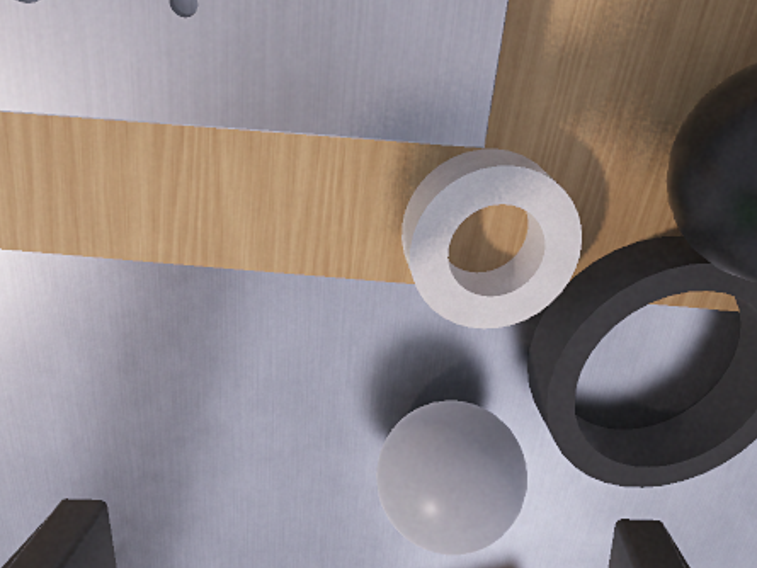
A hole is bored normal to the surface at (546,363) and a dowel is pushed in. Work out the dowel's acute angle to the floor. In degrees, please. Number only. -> 1
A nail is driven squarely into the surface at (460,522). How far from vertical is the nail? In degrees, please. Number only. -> 9
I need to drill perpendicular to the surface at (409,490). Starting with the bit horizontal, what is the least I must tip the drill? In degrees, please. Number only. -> 39
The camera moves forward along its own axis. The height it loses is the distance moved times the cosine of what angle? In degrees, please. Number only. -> 26
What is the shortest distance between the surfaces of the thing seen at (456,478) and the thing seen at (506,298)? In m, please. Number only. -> 0.031
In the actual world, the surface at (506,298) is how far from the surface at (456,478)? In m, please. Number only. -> 0.062
